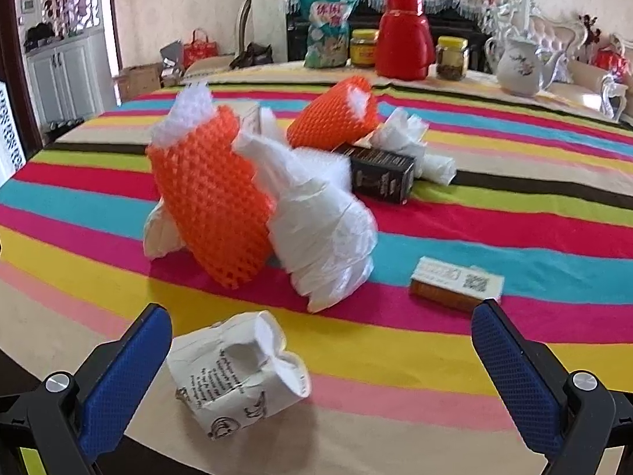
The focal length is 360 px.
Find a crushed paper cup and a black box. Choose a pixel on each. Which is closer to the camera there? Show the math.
Crushed paper cup: pixel (237, 375), depth ≈ 15.3 cm
Black box: pixel (382, 174), depth ≈ 35.2 cm
Comparison: 15.3 < 35.2
Answer: crushed paper cup
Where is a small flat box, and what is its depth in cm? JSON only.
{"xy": [458, 282], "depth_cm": 24.1}
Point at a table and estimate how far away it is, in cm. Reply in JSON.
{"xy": [68, 239], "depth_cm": 31.0}
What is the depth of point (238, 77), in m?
0.899
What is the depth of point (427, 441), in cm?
15.6
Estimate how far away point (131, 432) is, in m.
0.154
